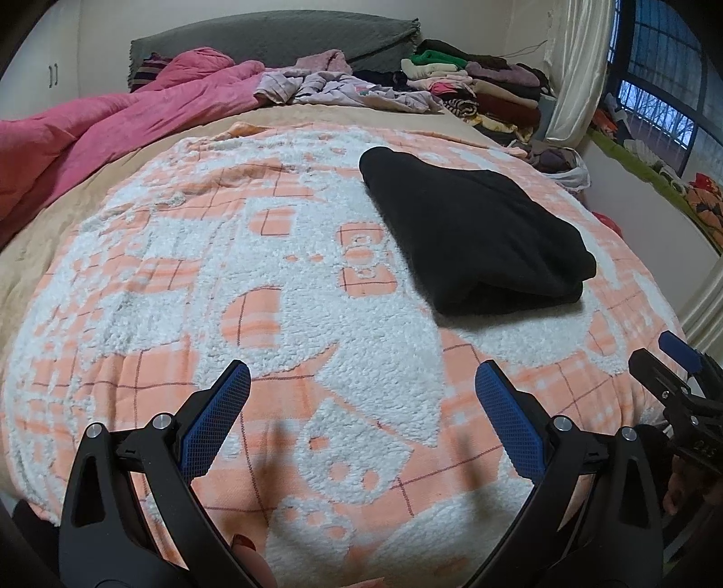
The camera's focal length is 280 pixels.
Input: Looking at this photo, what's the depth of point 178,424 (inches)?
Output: Close to 2.5 inches.
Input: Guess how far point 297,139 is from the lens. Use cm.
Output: Somewhere near 46.7 centimetres.
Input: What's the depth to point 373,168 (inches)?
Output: I'd say 12.0 inches.
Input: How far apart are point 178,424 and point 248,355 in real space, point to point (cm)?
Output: About 10.1 centimetres apart.
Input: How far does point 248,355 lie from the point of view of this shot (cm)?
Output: Point 248,355 sits about 16.3 centimetres away.
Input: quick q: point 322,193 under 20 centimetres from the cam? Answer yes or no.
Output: No
